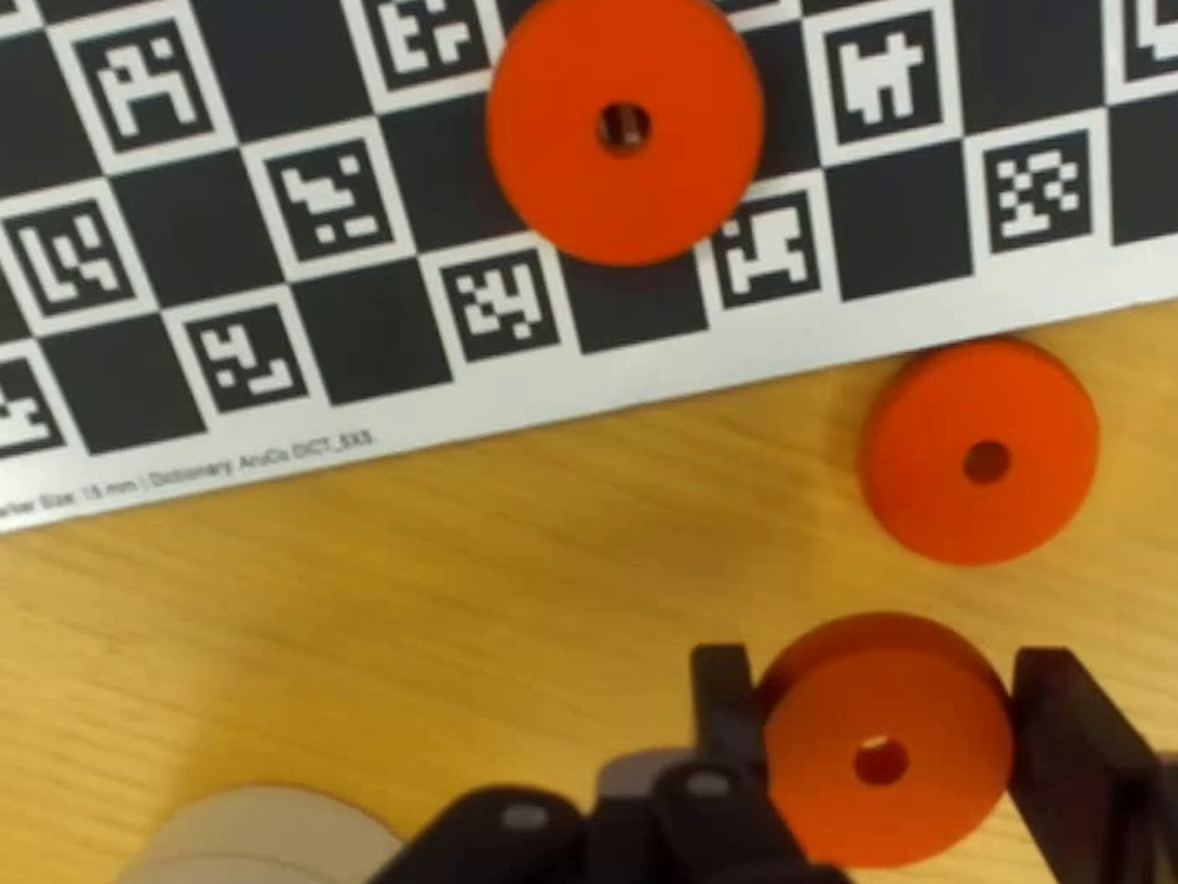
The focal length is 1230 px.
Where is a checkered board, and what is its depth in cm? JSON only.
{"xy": [63, 250], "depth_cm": 18.2}
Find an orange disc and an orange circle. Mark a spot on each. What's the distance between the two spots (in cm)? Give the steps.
Orange disc: at (886, 729), depth ≈ 16.1 cm
Orange circle: at (625, 42), depth ≈ 16.0 cm
Difference across the image ≈ 9.5 cm
Depth difference = 16.1 - 16.0 = 0.1 cm
Distance = √(difference across the image² + depth difference²) = √(9.5² + 0.1²) = 9.5 cm
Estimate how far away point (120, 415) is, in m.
0.20
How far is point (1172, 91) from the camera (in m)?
0.17
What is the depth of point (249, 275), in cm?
18.4
